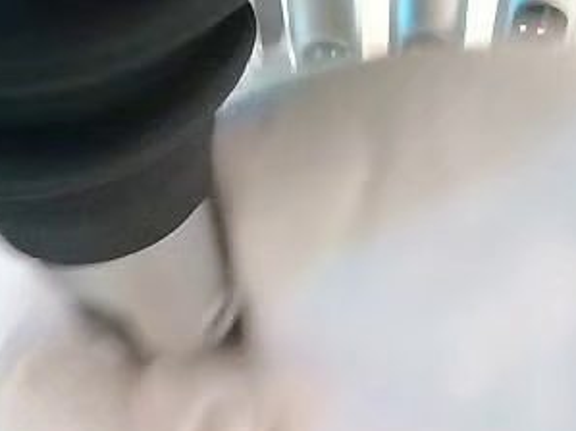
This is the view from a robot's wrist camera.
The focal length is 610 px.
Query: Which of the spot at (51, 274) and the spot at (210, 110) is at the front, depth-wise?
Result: spot at (210, 110)
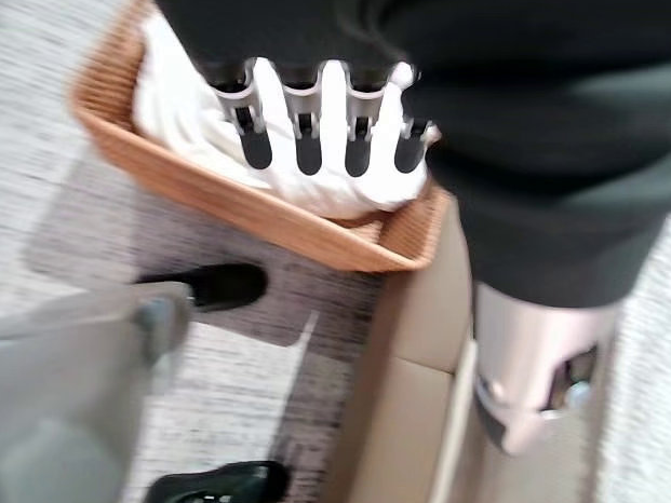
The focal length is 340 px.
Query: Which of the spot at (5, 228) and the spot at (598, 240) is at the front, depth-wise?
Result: spot at (598, 240)
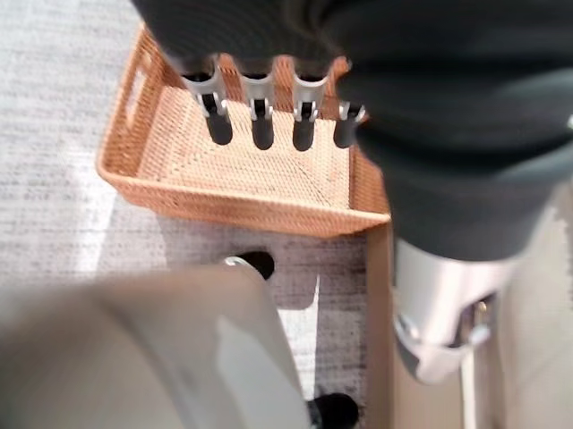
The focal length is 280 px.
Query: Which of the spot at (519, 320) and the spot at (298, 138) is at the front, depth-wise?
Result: spot at (298, 138)
